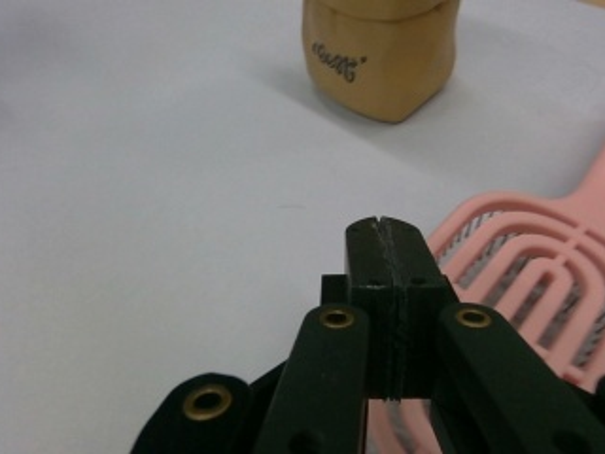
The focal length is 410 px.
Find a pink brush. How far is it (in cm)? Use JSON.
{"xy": [539, 258], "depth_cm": 14.1}
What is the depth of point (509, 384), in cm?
5.5
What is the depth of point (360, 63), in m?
0.20
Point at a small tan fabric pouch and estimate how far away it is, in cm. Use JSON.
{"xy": [379, 42], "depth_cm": 18.6}
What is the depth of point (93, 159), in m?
0.23
